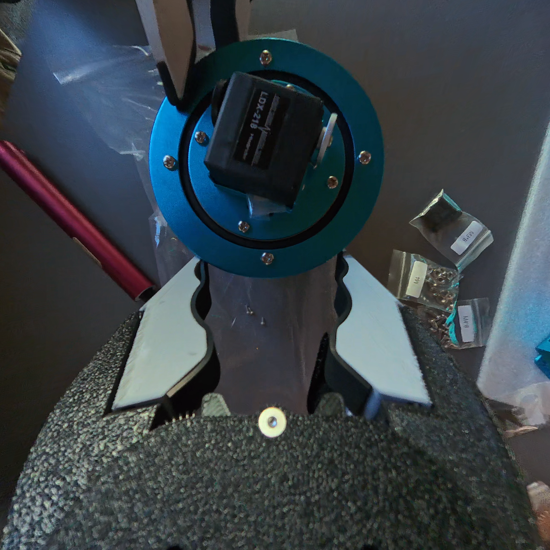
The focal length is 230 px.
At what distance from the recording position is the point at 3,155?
176mm

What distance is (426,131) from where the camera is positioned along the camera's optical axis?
0.19 meters

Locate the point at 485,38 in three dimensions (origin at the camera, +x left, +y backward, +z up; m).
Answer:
(-0.173, -0.189, 0.193)

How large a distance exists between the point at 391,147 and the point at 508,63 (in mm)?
117

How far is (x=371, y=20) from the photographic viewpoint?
0.621ft

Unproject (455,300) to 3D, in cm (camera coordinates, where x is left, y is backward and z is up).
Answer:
(-14.9, -19.0, -2.1)

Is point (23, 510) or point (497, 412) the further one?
point (497, 412)

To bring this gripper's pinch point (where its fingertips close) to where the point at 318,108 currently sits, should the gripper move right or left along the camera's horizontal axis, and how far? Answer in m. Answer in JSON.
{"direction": "right", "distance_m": 0.018}

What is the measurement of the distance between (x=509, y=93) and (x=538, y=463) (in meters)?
0.31

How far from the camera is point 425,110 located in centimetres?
19.1

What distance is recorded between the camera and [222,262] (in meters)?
0.12

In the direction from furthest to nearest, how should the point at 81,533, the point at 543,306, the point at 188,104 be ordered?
the point at 543,306
the point at 188,104
the point at 81,533

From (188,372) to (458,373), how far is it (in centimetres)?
7.7

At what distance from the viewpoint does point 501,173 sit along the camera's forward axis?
19.1 centimetres

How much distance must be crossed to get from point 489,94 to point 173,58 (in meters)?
0.24

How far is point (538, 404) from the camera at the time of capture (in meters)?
0.19

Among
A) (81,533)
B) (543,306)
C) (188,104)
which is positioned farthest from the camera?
(543,306)

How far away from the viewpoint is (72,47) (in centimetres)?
19.1

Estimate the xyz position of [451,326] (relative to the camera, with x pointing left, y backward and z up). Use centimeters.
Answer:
(-14.8, -19.3, -4.3)

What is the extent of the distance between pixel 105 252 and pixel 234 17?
17.4 cm

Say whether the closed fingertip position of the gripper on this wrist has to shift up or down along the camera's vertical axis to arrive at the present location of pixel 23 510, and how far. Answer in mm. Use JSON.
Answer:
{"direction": "down", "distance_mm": 59}

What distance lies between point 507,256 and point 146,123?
1.055ft

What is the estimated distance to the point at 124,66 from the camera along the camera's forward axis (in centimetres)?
19.1

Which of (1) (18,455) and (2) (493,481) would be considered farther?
(1) (18,455)

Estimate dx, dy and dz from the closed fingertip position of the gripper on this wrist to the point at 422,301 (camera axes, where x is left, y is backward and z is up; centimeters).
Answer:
(-12.3, -4.0, -3.7)

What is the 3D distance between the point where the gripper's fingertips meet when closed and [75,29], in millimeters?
253

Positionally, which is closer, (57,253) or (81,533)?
(81,533)
